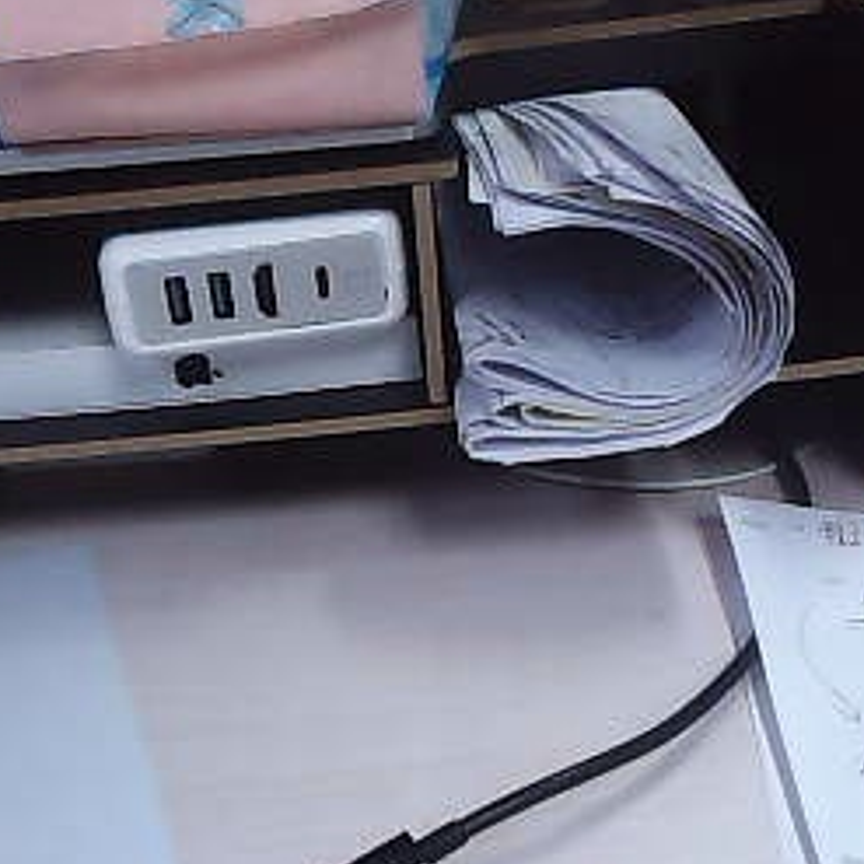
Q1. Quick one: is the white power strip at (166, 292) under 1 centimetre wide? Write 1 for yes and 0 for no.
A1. 0

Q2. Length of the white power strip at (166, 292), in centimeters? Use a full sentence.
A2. Physically, the white power strip at (166, 292) is about 7.6 centimetres in length.

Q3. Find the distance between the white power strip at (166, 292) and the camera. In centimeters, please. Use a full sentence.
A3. By my estimate, the white power strip at (166, 292) is 40.4 centimetres from the camera.

